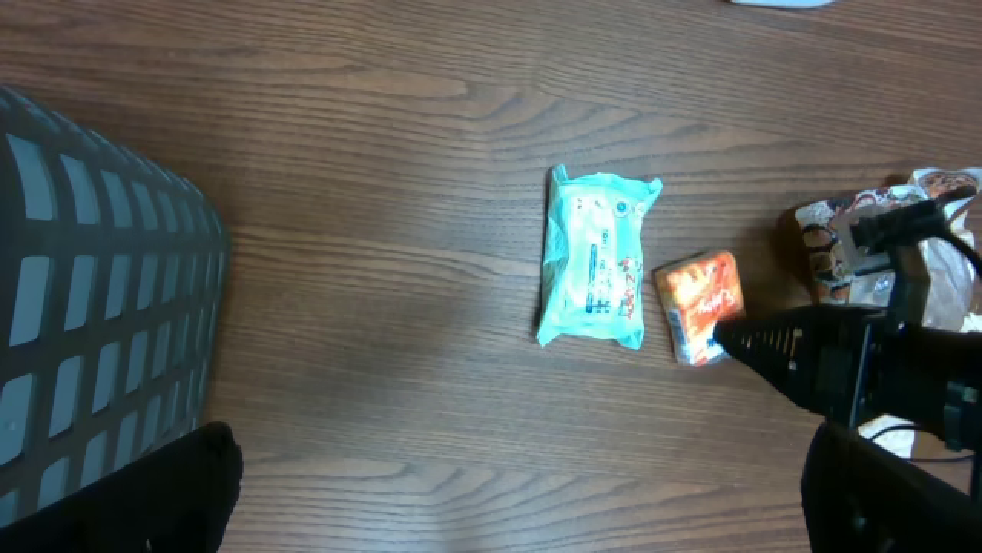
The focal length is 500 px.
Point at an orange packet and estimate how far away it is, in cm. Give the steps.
Position in the image: (697, 283)
Edges: (692, 259), (719, 358)
Size in pixels = √((719 - 692)² + (358 - 259)²) = 103 px
Physical size ≈ 7.9 cm
Distance = focal length × physical size / size in pixels = 500 × 7.9 / 103 = 38.3 cm
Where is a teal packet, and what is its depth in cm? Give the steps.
Position in the image: (602, 201)
Edges: (587, 335), (607, 175)
Size in pixels = √((607 - 587)² + (335 - 175)²) = 161 px
Physical size ≈ 11.5 cm
Distance = focal length × physical size / size in pixels = 500 × 11.5 / 161 = 35.7 cm
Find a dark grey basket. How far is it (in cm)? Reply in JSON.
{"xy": [114, 237], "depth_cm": 17.8}
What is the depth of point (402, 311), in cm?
36.6
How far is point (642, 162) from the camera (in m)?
0.378
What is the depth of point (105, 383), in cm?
19.0
